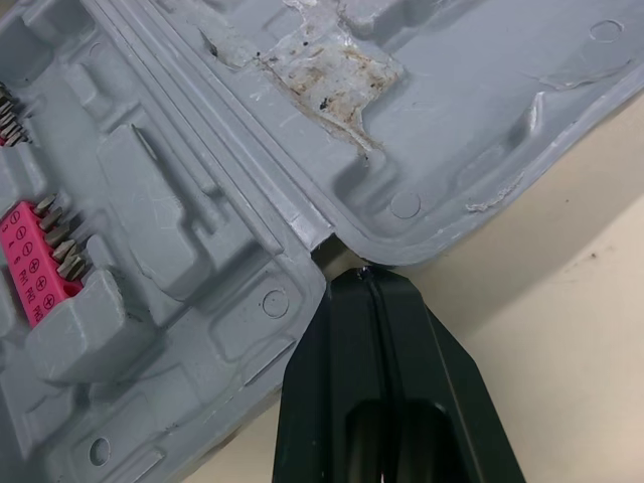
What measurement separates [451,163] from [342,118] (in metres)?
0.035

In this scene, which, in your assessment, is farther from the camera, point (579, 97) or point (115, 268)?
point (115, 268)

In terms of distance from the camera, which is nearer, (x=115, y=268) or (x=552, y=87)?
(x=552, y=87)

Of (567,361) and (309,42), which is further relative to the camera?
(309,42)

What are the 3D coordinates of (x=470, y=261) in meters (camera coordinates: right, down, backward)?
(0.038, 0.005, -0.105)

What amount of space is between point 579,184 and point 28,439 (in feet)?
0.563

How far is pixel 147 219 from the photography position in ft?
0.386

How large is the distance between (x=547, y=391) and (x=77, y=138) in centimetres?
17.7

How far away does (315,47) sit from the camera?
13.0 centimetres

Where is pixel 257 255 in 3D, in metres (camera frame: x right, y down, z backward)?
(-0.019, 0.004, -0.114)

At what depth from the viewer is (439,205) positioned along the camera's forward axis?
0.099 metres

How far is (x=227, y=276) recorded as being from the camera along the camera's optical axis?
113 mm

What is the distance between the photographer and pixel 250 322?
0.112m

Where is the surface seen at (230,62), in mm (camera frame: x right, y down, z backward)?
(-34, -64, -142)

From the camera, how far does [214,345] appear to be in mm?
113

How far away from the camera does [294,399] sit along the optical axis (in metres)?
0.062

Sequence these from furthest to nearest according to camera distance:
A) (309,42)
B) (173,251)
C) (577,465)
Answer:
(309,42) > (173,251) > (577,465)

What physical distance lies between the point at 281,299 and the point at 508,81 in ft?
0.282

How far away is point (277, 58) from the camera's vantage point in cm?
13.5

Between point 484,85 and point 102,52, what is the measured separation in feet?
0.490

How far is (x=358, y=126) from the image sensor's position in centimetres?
11.6

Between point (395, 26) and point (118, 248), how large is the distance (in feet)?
0.372

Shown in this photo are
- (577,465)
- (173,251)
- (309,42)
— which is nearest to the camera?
(577,465)
